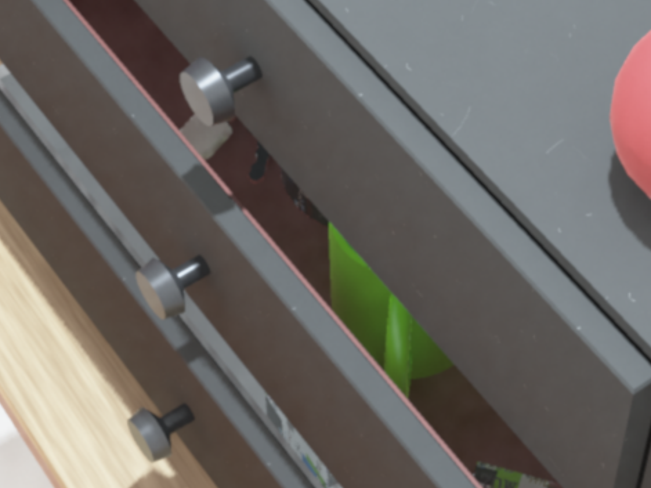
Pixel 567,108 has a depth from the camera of 66.5 cm.
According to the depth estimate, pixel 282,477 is 84.0 cm from the camera.
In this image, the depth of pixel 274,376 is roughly 82.8 cm.
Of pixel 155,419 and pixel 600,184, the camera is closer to pixel 600,184.
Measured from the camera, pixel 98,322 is 99.4 cm away.
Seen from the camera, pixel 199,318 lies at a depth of 100.7 cm.
